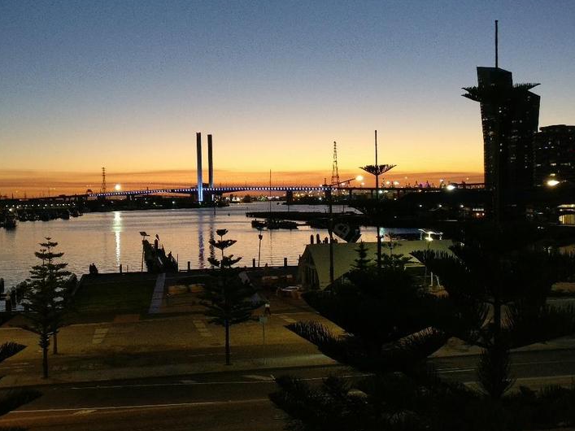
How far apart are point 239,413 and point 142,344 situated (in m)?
8.02

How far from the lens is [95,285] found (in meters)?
34.9

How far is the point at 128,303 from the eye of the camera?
27862 mm

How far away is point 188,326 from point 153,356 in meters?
4.56

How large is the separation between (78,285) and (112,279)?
10.3ft

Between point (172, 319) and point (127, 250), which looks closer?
point (172, 319)

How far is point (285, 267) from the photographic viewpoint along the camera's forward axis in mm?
40072

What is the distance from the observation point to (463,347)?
730 inches

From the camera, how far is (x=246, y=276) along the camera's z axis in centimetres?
3186

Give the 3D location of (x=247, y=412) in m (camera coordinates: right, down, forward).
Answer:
(-0.87, 4.29, 12.64)

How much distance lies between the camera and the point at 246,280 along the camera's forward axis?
29634mm

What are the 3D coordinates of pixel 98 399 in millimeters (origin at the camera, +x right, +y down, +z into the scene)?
(-4541, 4423, 13663)

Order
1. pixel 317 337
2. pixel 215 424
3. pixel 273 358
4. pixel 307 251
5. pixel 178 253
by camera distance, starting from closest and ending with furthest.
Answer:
pixel 317 337
pixel 215 424
pixel 273 358
pixel 307 251
pixel 178 253

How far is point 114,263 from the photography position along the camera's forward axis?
60.1m

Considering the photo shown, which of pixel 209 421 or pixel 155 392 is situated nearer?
pixel 209 421

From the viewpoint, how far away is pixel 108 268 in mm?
55695

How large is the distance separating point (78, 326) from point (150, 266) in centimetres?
2607

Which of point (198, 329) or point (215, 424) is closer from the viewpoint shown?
point (215, 424)

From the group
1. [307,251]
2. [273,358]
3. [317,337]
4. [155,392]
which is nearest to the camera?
[317,337]

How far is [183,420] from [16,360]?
322 inches

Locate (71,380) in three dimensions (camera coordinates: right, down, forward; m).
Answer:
(-5.81, 4.45, 15.32)

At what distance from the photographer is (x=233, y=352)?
18.3 m

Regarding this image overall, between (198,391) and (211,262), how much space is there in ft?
21.4
